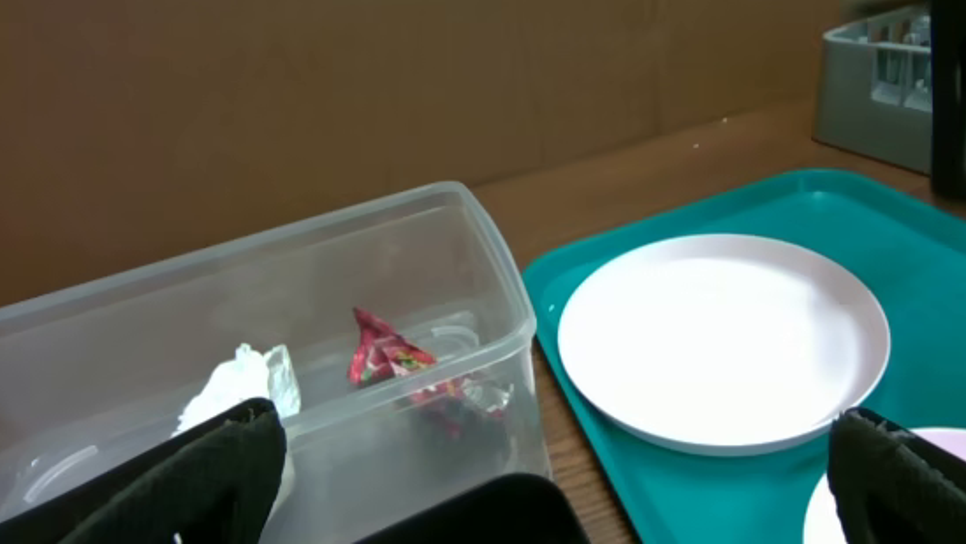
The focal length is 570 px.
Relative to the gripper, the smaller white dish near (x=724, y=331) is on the right.
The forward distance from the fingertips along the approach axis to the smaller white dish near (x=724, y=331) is 9 inches.
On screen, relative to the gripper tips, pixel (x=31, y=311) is higher.
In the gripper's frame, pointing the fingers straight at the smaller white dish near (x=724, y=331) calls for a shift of 4 inches right and 5 inches down.
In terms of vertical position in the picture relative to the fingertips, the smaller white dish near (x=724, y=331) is further up.
